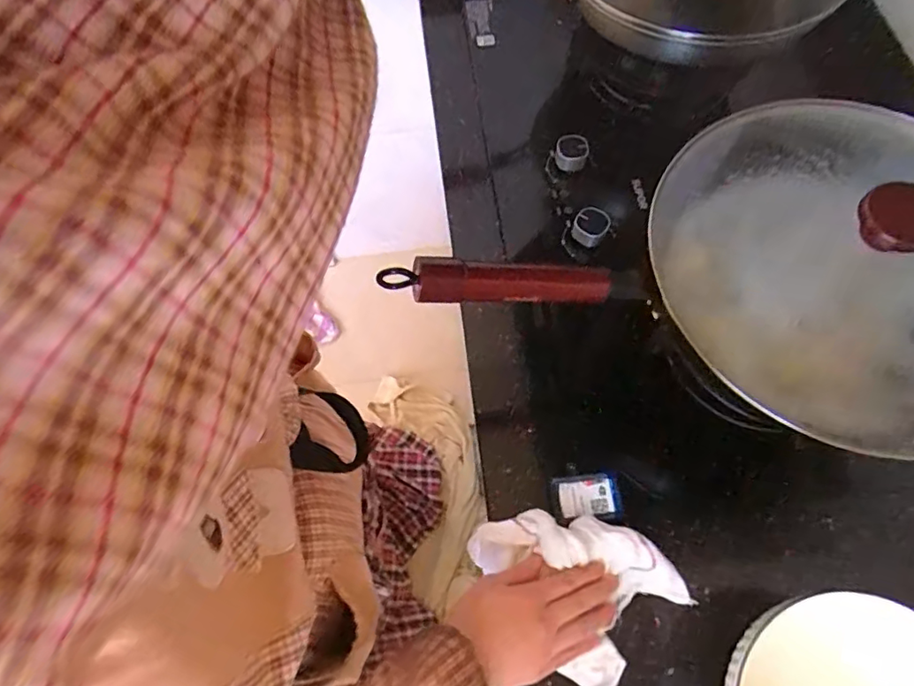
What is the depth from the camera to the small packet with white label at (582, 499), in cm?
54.1
